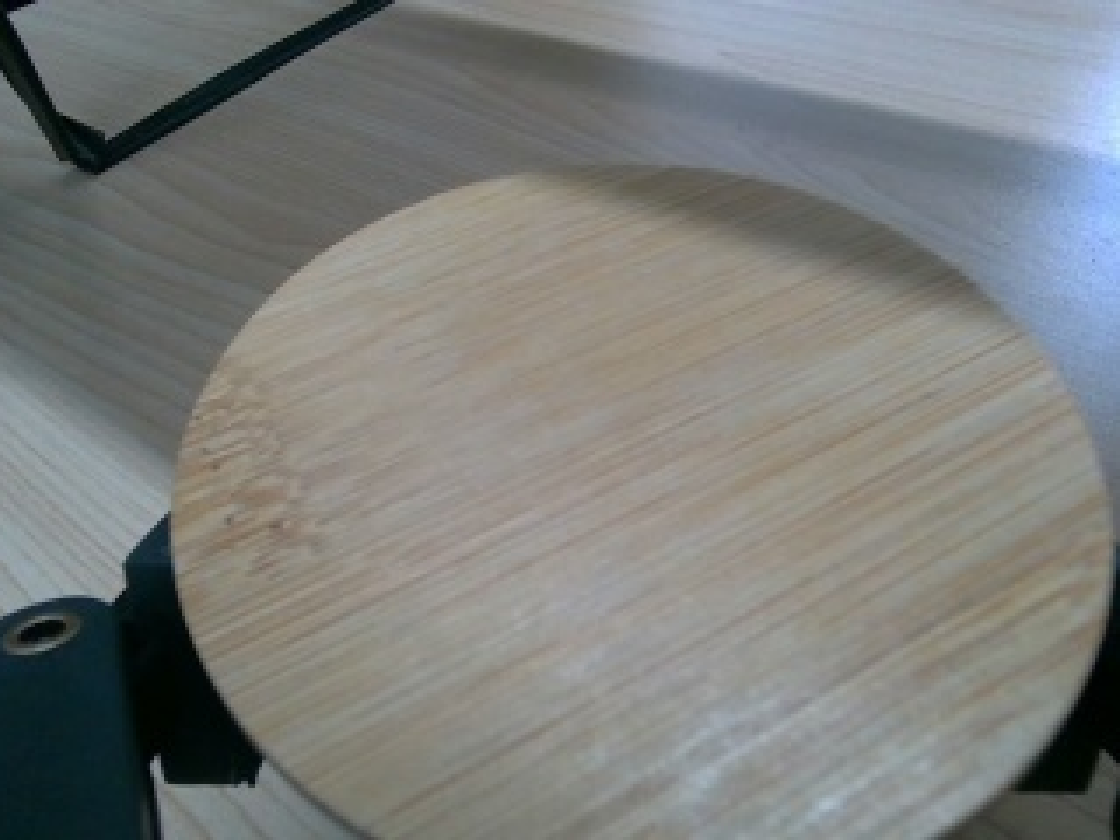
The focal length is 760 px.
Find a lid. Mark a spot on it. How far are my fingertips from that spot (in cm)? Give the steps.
Where the fingertips would meet: pixel (583, 463), depth ≈ 11.2 cm
Lid: pixel (642, 474), depth ≈ 5.0 cm
Forward = object depth - fingertip depth = 5.0 - 11.2 = -6.2 cm
Right of the fingertips ≈ -0.1 cm
Down from the fingertips ≈ -0.3 cm
Total distance = √(forward² + right² + down²) = √((-6.2)² + (-0.1)² + (-0.3)²) = 6.2 cm
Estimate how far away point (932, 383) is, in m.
0.05
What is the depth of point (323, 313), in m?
0.06
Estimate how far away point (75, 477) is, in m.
0.17
